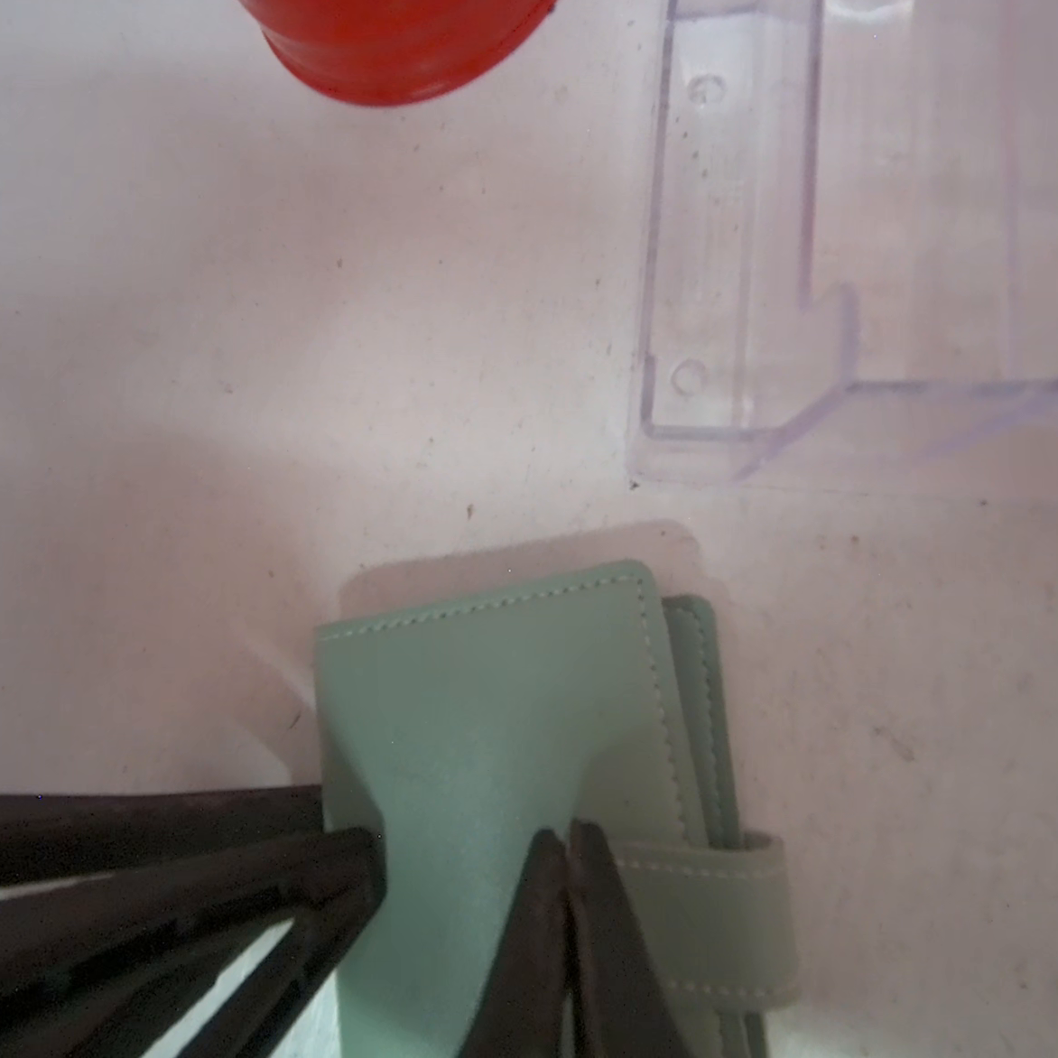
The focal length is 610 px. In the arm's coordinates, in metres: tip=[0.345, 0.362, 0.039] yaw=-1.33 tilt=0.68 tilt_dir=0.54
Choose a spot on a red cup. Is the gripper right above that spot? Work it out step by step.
Red cup: at (386, 40)
Going straight down, the gripper lands at: (583, 814)
Error right in the picture ≈ -0.038 m
Error up in the picture ≈ 0.155 m
Picture right, in the arm's axes = (cos(yaw), sin(yaw)) = (cos(-1.33), sin(-1.33)) = (0.238, -0.971)
Picture up, in the arm's axes = (-sin(yaw), cos(yaw)) = (0.971, 0.238)
Move = error right × picture right + error up × picture up = -0.038 × (0.238, -0.971) + 0.155 × (0.971, 0.238) = (0.141, 0.074) m
New position = tip + move = (0.345, 0.362) + (0.141, 0.074) = (0.486, 0.436) m
Length of the move = √(0.141² + 0.074²) = 0.159 m
Lined up (within 0.02 m)? 0.159 ≥ 0.02, so no
